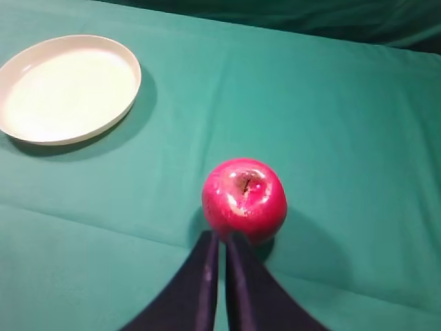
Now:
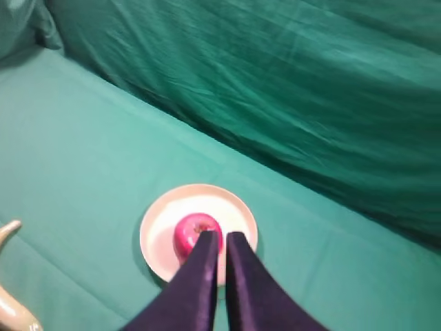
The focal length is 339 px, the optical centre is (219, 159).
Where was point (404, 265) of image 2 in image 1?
[316, 59]
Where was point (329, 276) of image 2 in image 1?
[234, 91]
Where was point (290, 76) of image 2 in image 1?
out of view
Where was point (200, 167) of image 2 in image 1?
[59, 27]
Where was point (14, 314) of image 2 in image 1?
out of view
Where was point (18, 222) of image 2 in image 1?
out of view
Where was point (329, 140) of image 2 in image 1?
out of view
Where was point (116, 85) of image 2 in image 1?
out of view
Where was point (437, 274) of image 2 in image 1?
[353, 57]
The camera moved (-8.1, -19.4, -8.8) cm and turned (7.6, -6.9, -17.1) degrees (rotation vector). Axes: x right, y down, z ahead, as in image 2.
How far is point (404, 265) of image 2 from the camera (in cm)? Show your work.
Match in image 1: (316, 59)
Lens distortion: small
With the camera's turn undone = (316, 59) rotated by (-7.6, 6.9, 17.1) degrees = (378, 142)
Shift in y = 142 − 265 = -123 px
Pixels from centre = 142 − 159 = -17 px
Depth = (focal length × move down − pixels from centre × move ahead) / shift = (339 × (-19.4) − (-17) × (-8.8)) / (-123) = (-6576.6 − 149.6) / (-123) = -6726.2 / (-123) = 54.7 cm
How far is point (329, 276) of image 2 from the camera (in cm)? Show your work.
Match in image 1: (234, 91)
Lens distortion: small
With the camera's turn undone = (234, 91) rotated by (-7.6, 6.9, 17.1) degrees = (287, 149)
Shift in y = 149 − 276 = -127 px
Pixels from centre = 149 − 159 = -10 px
Depth = (focal length × move down − pixels from centre × move ahead) / shift = (339 × (-19.4) − (-10) × (-8.8)) / (-127) = (-6576.6 − 88) / (-127) = -6664.6 / (-127) = 52.5 cm
